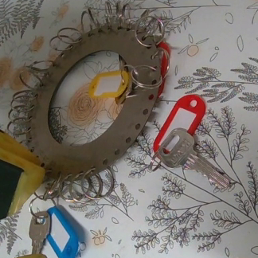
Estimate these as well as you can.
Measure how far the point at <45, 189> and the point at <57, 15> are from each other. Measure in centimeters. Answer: 18.8 centimeters
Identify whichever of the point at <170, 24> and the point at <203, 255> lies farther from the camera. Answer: The point at <170, 24>
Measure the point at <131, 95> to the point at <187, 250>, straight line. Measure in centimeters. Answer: 11.7 centimeters
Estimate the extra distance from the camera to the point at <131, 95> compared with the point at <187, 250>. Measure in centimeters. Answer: 6.0 centimeters
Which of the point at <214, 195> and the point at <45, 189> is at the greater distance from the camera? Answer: The point at <45, 189>
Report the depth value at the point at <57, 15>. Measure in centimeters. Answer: 34.3 centimeters
